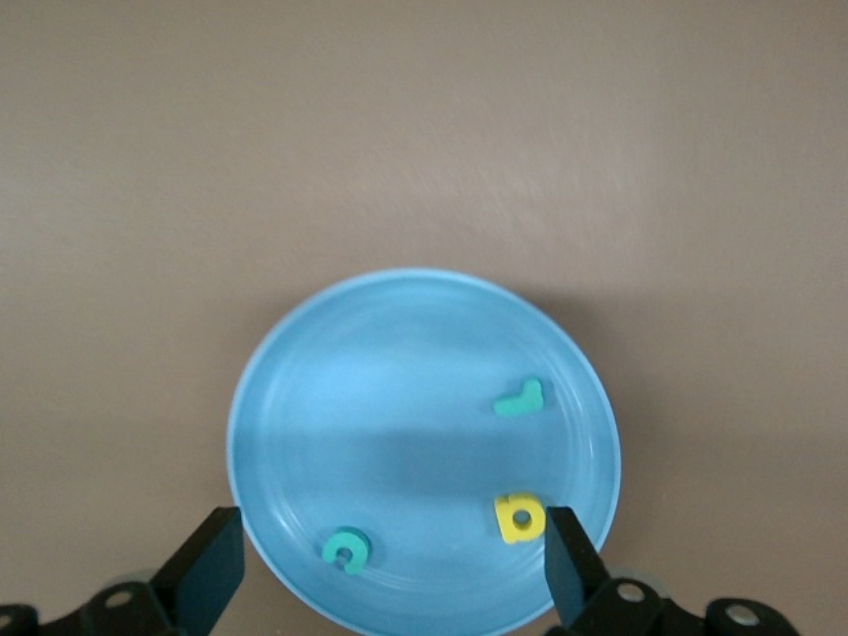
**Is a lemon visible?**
no

**fingers to the blue plate at (398, 358) how far
(in centimetres) A rough figure will do.**
11

